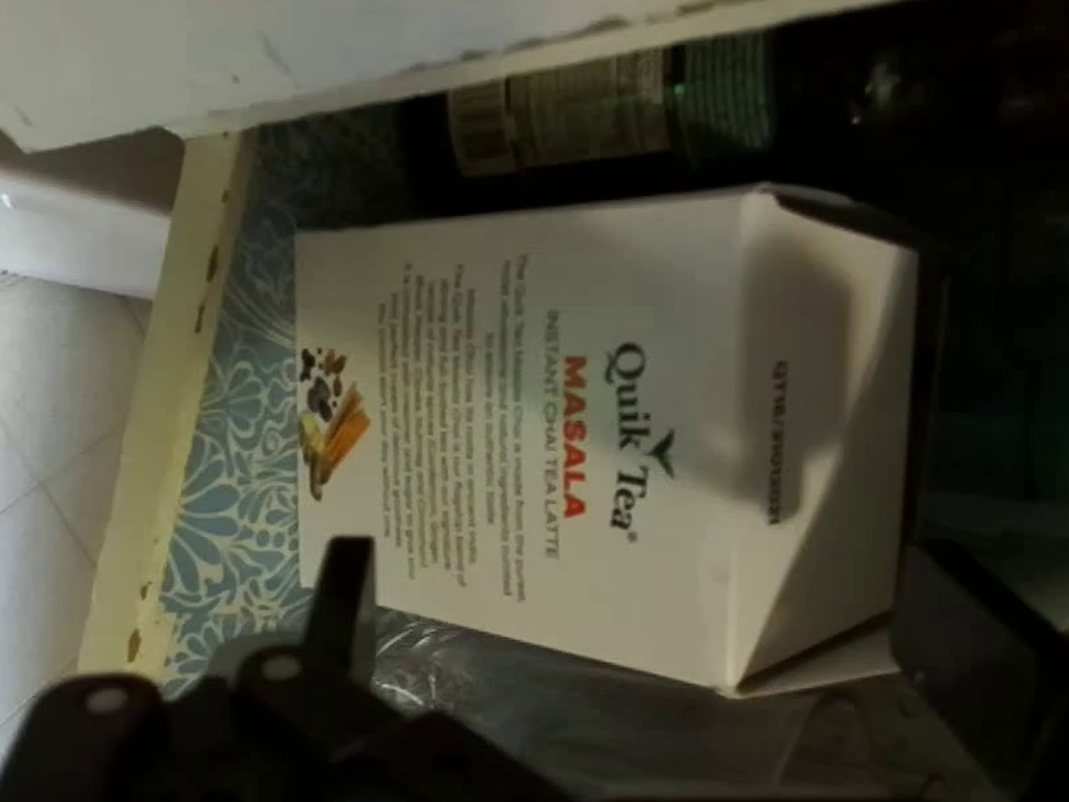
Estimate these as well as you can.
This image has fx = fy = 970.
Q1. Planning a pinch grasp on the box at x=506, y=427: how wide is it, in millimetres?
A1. around 93 millimetres

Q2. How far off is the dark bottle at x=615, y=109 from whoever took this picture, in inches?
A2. around 9.1 inches

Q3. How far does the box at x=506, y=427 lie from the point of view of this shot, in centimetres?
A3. around 21.1 centimetres

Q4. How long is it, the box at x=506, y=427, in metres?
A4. around 0.149 metres

